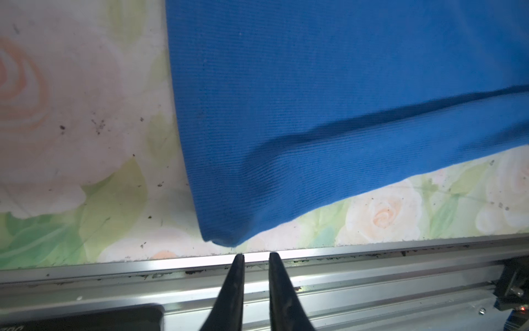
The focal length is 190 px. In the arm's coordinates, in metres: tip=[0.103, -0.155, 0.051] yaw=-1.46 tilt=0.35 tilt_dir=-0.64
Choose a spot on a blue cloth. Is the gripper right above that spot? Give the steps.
Blue cloth: at (331, 98)
Going straight down, the gripper lands at: (245, 233)
Offset right in the image ≈ 0.061 m
Offset up in the image ≈ 0.081 m
Image right, in the arm's axes = (cos(yaw), sin(yaw)) = (cos(-1.46), sin(-1.46)) = (0.111, -0.994)
Image up, in the arm's axes = (-sin(yaw), cos(yaw)) = (0.994, 0.111)
Move = offset right × image right + offset up × image up = 0.061 × (0.111, -0.994) + 0.081 × (0.994, 0.111) = (0.087, -0.052) m
New position = tip + move = (0.103, -0.155) + (0.087, -0.052) = (0.190, -0.207) m
Length of the move = √(0.087² + (-0.052)²) = 0.101 m
Lined up (within 0.02 m)? 0.101 ≥ 0.02, so no
